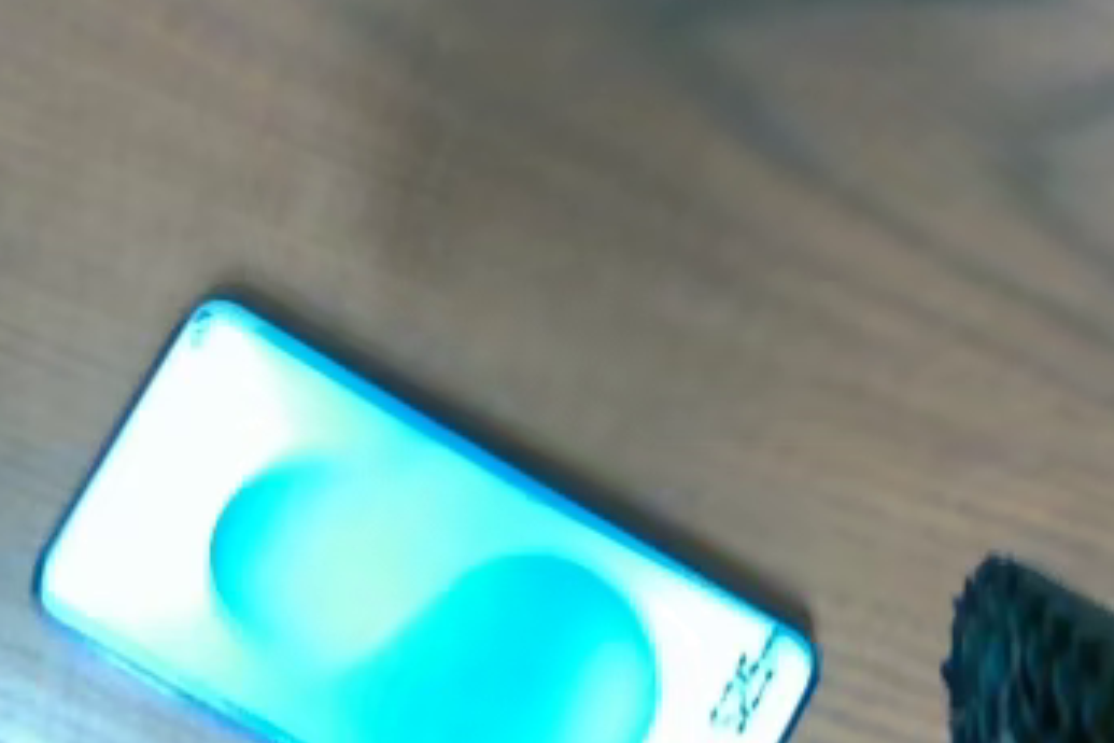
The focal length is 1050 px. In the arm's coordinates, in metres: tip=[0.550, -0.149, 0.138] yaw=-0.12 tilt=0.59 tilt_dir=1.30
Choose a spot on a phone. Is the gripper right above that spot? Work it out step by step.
Phone: pixel (308, 554)
Spot straight below the gripper: (390, 480)
Offset right in the image ≈ -0.016 m
Offset up in the image ≈ -0.015 m
Image right, in the arm's axes = (cos(yaw), sin(yaw)) = (cos(-0.12), sin(-0.12)) = (0.993, -0.120)
Image up, in the arm's axes = (-sin(yaw), cos(yaw)) = (0.120, 0.993)
Move = offset right × image right + offset up × image up = -0.016 × (0.993, -0.120) + (-0.015) × (0.120, 0.993) = (-0.018, -0.013) m
New position = tip + move = (0.550, -0.149) + (-0.018, -0.013) = (0.532, -0.162) m
Distance to move = √((-0.018)² + (-0.013)²) = 0.022 m
Lined up (within 0.02 m)? 0.022 ≥ 0.02, so no
